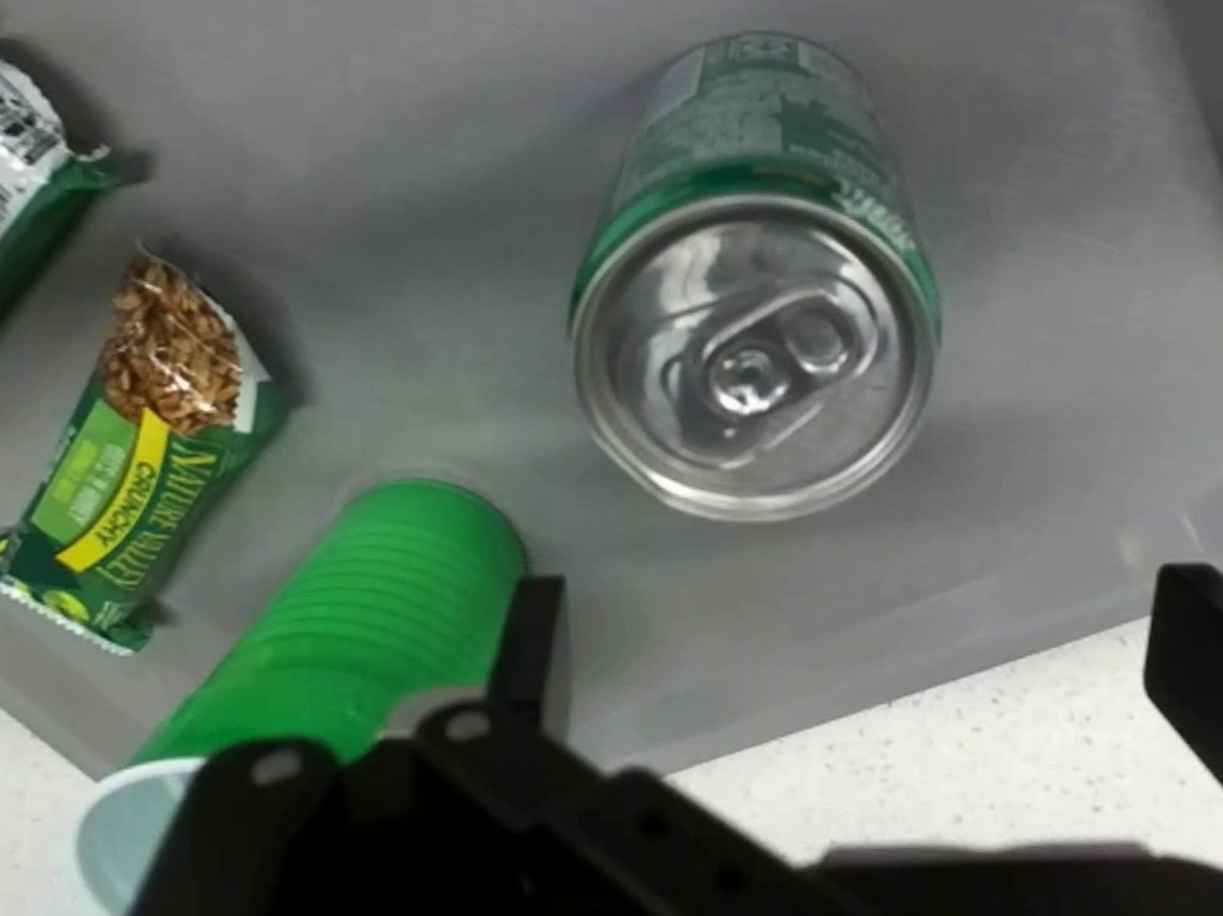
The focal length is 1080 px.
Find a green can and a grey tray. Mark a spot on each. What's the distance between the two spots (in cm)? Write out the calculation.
Green can: pixel (755, 328), depth ≈ 15.4 cm
Grey tray: pixel (372, 116), depth ≈ 25.0 cm
Difference across the image ≈ 10.2 cm
Depth difference = 25.0 - 15.4 = 9.6 cm
Total distance = √(difference across the image² + depth difference²) = √(10.2² + 9.6²) = 14.0 cm
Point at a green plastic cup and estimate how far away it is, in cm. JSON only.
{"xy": [372, 632], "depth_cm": 24.3}
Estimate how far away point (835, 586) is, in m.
0.316
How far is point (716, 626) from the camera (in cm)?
33.0
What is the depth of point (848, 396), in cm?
15.9
